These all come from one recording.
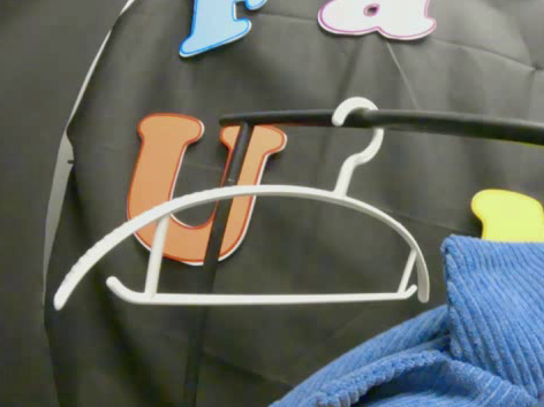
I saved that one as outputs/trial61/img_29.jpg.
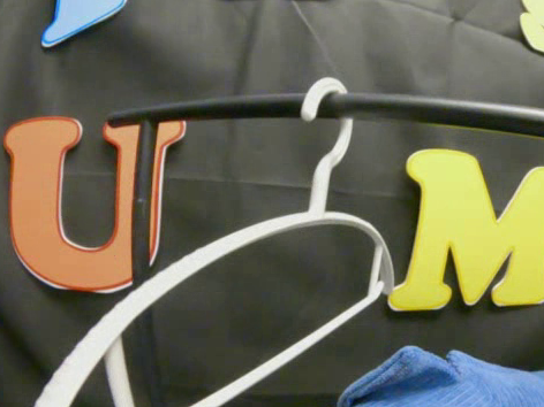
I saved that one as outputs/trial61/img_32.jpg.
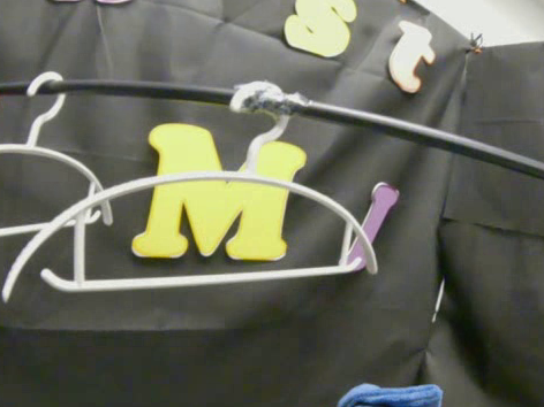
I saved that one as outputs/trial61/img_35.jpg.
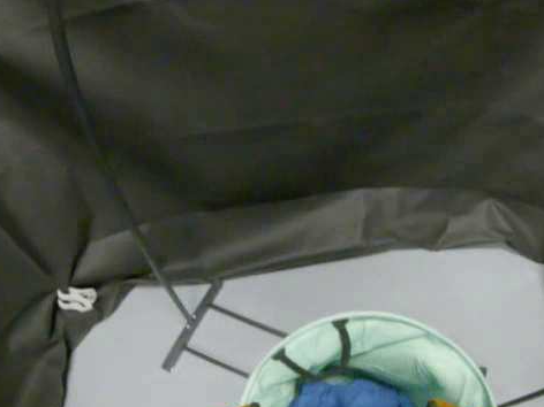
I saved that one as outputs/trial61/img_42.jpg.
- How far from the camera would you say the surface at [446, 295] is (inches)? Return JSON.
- {"result_in": 38.3}
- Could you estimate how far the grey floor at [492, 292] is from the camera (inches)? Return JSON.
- {"result_in": 37.5}
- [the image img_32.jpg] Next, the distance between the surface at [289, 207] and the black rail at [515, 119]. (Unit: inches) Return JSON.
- {"result_in": 13.9}
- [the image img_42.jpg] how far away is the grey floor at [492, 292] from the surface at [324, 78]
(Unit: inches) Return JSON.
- {"result_in": 34.6}
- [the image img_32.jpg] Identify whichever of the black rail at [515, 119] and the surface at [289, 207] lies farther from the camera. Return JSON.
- {"result": "surface at [289, 207]"}
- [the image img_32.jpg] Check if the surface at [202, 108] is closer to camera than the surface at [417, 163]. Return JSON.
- {"result": true}
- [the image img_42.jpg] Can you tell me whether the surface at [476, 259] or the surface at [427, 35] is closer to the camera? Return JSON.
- {"result": "surface at [427, 35]"}
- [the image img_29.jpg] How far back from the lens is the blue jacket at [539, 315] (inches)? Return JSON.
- {"result_in": 3.5}
